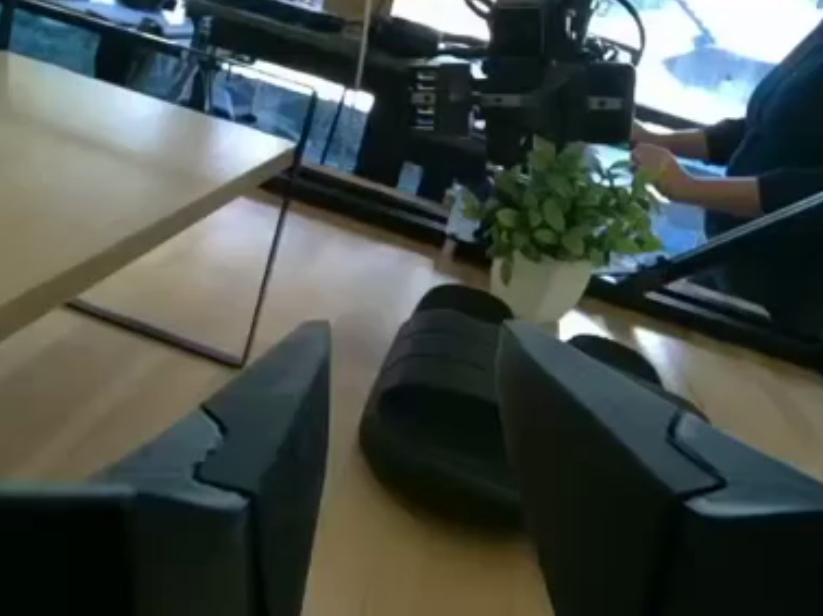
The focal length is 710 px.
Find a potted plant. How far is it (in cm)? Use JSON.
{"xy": [560, 216], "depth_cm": 59.3}
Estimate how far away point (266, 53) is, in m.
1.170
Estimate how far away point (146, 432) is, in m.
0.372
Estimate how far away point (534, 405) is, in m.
0.088
